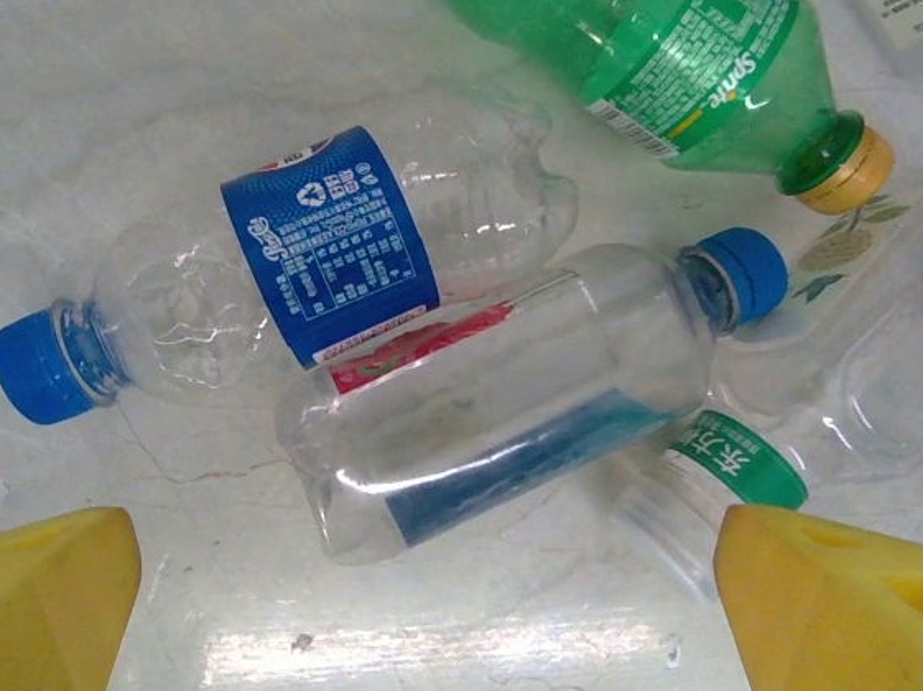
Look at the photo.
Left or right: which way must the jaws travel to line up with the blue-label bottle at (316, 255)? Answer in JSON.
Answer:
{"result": "left"}
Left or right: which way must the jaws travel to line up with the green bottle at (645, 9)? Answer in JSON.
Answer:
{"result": "right"}
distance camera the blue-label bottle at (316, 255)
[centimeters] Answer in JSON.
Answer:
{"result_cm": 15.6}
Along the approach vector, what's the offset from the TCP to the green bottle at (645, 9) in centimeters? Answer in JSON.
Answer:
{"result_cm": 12.5}
